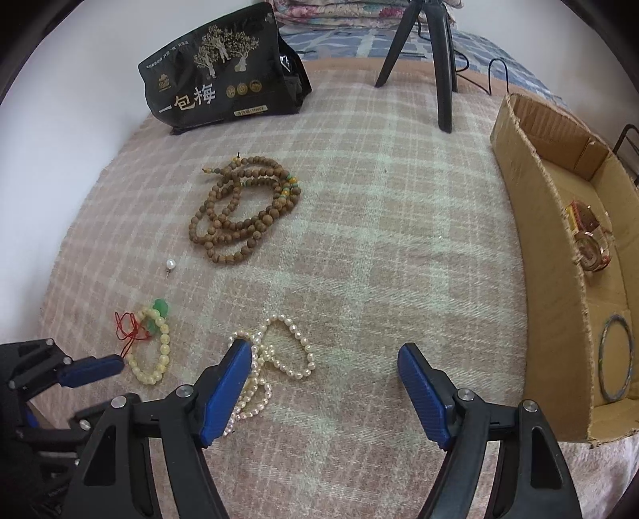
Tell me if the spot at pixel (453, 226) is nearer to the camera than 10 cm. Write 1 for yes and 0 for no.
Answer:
0
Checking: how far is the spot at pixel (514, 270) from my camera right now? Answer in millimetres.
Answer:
127 mm
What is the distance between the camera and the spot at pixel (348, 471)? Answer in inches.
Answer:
4.0 in
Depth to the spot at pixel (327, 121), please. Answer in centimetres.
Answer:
22.1 cm
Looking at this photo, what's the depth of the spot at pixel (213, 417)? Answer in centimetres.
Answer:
6.8 cm
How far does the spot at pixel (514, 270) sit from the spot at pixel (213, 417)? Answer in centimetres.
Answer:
18.3 cm
